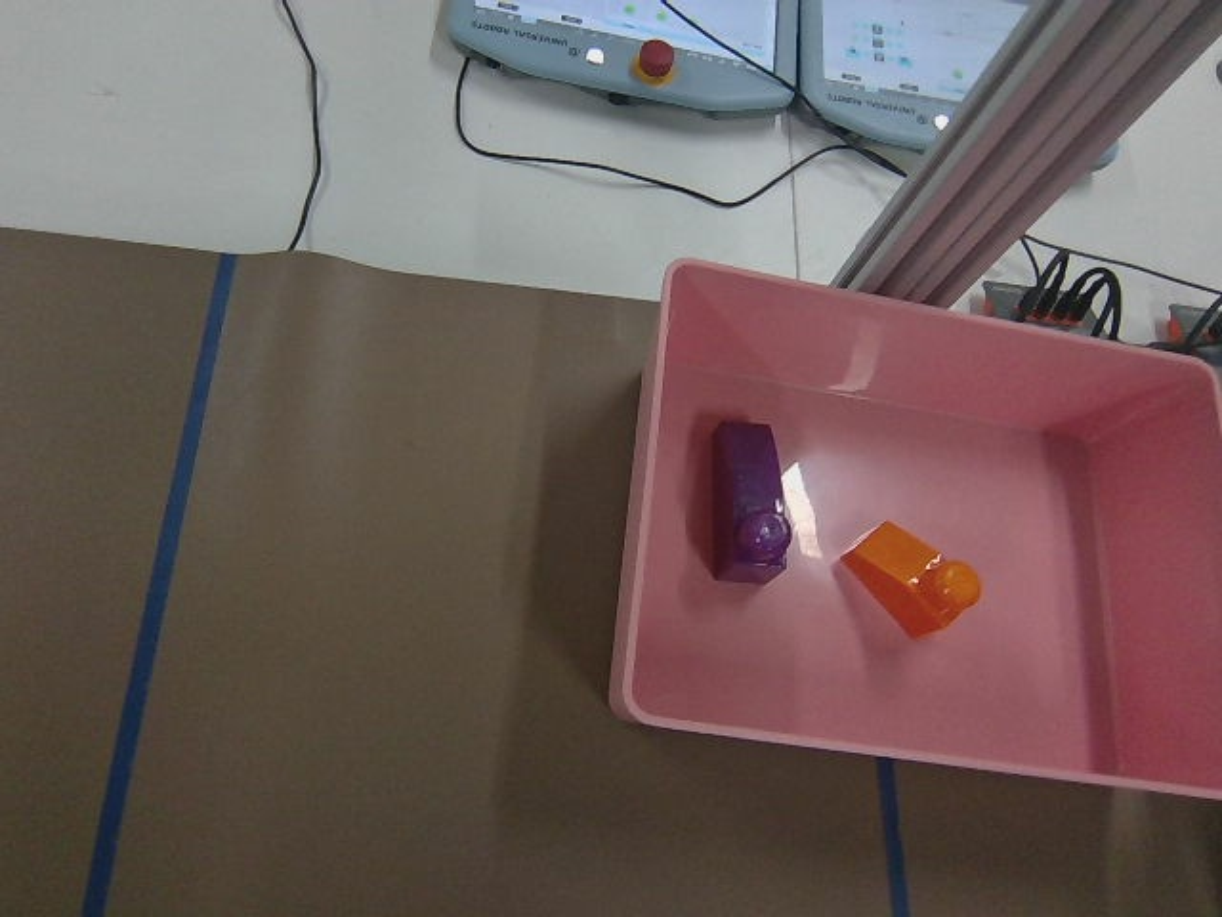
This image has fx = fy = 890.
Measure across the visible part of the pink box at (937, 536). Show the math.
Actual size ≈ 24.8 cm
Edge pixels: (910, 757), (966, 316)
Size in the image = √((966 - 910)² + (757 - 316)²) = 445 px
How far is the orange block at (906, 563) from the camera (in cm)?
49.0
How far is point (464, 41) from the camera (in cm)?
73.0
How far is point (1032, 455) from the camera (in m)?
0.580
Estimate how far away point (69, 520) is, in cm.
47.2
